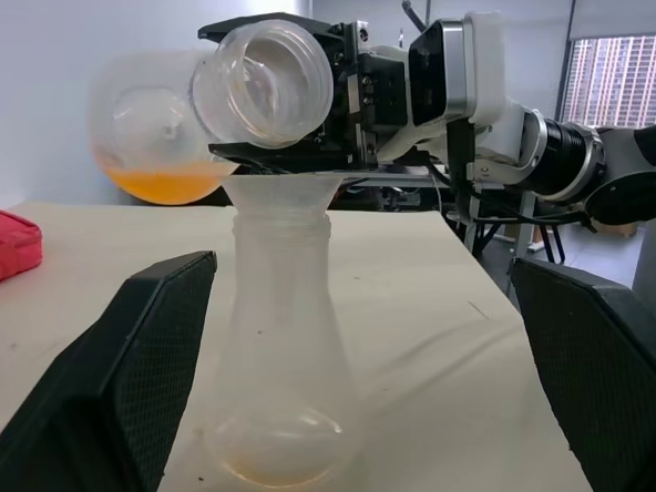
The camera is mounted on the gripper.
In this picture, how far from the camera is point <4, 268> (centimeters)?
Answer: ~46.9 cm
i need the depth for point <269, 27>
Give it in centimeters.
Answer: ~16.0 cm
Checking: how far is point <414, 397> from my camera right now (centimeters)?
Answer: ~28.8 cm
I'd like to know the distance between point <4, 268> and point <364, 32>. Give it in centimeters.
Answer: ~46.9 cm
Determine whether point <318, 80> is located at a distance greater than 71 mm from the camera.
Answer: yes
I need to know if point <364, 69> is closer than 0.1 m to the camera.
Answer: no
